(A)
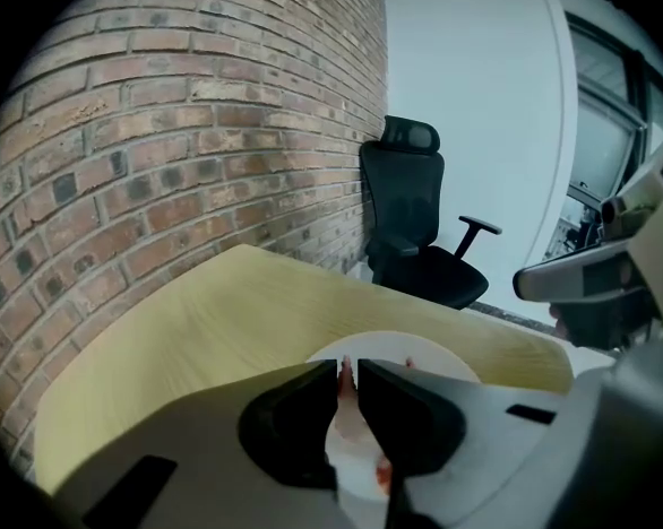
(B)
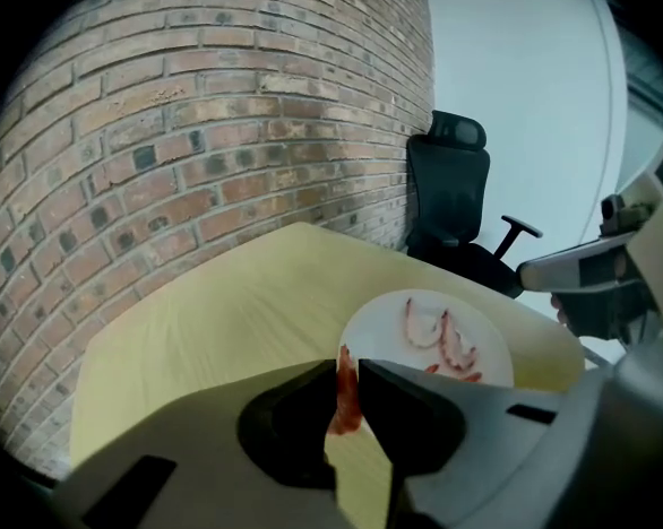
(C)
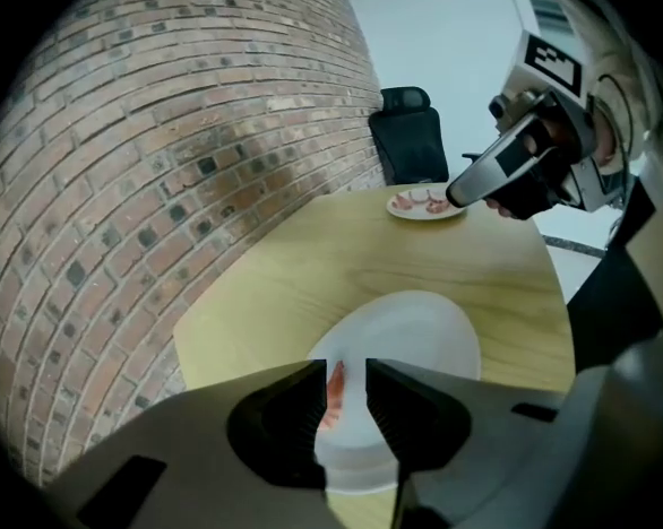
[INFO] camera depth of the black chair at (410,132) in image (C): 860 millimetres.
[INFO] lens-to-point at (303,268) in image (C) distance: 281 millimetres.
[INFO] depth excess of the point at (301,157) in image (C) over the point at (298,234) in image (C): 157 millimetres.
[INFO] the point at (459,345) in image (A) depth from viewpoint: 127 millimetres.
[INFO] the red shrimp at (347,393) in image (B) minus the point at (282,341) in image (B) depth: -65 millimetres.
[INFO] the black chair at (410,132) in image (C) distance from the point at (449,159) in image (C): 425 millimetres.
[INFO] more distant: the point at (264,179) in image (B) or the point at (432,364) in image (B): The point at (264,179) in image (B).
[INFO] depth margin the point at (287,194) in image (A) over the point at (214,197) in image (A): 164 millimetres.
